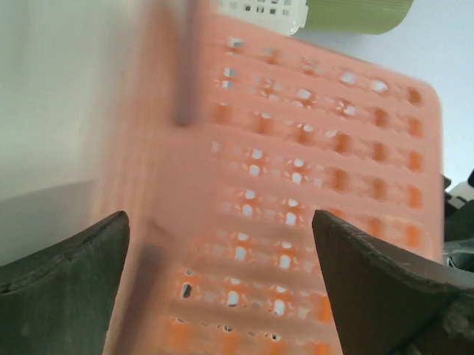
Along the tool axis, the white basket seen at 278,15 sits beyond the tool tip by 27.5 cm.
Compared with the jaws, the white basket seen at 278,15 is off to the right.
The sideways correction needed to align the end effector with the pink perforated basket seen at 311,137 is 5.0 cm to the right.
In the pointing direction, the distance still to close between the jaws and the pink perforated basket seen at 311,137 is 4.7 cm.
